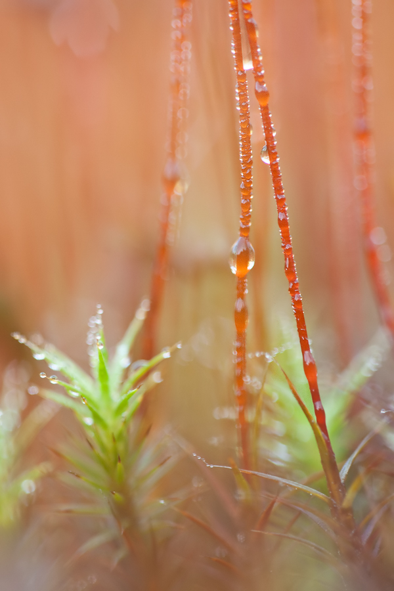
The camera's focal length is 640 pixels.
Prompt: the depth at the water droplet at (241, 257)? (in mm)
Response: 48

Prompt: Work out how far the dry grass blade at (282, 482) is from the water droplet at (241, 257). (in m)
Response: 0.018

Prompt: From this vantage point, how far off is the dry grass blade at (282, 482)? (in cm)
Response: 5.0

